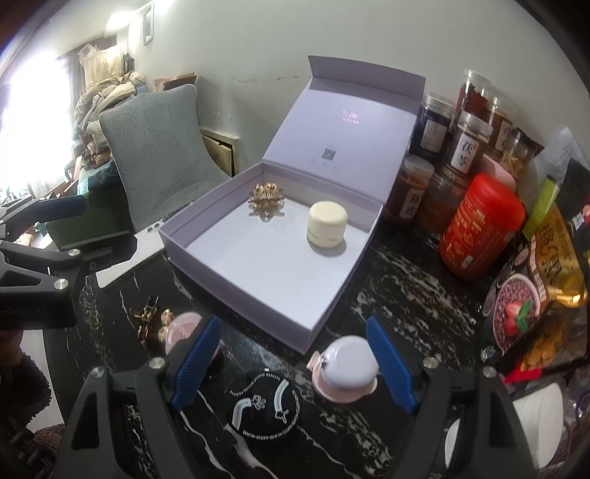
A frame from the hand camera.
Dragging a cursor across the photo from the right edge to the left edge, which would it pass first, the cream jar or the pink Novo blush compact at pixel <183, 328>?
Answer: the cream jar
If the two objects were actually the same size, which would look bigger in the image, the gold hair clip or the pink Novo blush compact at pixel <183, 328>?
Answer: the pink Novo blush compact
Starting at the camera, which would the arm touch after the shorter straight move, the gold hair clip or the red canister?
Answer: the red canister
Should I tell a person facing the camera to turn to their right from the red canister to find the pink Novo blush compact at pixel <183, 328>?
Answer: yes
A robot computes the horizontal offset from the red canister to the black round compact at pixel <264, 409> in image pixels, with x increasing rightward. Is that offset positive or negative?
Answer: negative
